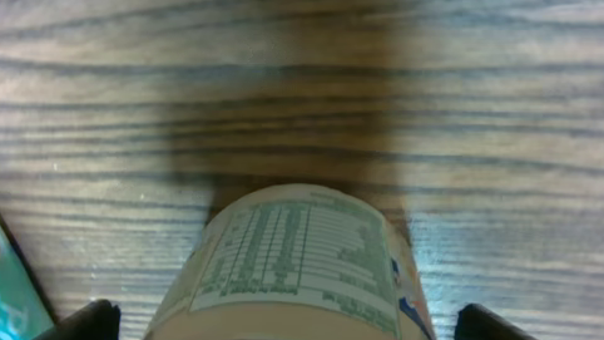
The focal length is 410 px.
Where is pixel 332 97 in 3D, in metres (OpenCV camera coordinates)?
(0.008, -0.019, 0.105)

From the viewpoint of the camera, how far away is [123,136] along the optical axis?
0.375ft

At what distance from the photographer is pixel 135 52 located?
104 millimetres

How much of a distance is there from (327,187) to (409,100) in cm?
3.2

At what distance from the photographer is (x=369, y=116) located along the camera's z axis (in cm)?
10.6

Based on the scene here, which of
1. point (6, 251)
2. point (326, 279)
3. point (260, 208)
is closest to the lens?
point (326, 279)

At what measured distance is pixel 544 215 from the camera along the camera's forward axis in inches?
4.45

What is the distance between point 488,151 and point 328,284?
6.0cm

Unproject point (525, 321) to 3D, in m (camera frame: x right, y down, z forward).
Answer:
(0.071, 0.048, 0.129)

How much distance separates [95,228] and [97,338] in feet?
0.21

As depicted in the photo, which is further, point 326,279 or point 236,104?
point 236,104

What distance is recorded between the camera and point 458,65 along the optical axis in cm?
9.9

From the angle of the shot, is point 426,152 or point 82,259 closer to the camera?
point 426,152

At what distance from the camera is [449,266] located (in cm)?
12.3

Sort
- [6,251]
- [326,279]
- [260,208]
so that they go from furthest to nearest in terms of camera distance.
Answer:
[6,251] → [260,208] → [326,279]

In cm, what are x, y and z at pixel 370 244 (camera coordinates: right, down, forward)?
(1.6, 1.7, 9.4)

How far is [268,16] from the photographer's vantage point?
9.8 cm

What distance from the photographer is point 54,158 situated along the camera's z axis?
11.9 centimetres

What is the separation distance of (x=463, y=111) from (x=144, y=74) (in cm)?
8.3

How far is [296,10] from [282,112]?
0.03 m

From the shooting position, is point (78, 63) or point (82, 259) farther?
point (82, 259)

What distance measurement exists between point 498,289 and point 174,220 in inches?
4.00

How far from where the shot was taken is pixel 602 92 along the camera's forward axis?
99mm
